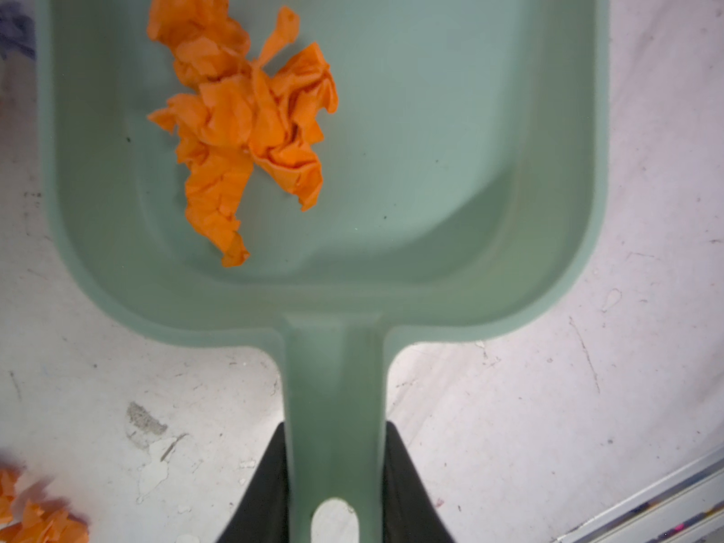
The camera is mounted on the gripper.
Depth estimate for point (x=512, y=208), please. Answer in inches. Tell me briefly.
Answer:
Close to 4.1 inches.
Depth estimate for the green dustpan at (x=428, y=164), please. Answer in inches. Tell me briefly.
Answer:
Close to 4.1 inches.
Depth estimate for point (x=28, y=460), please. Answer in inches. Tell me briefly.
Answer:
Close to 4.8 inches.
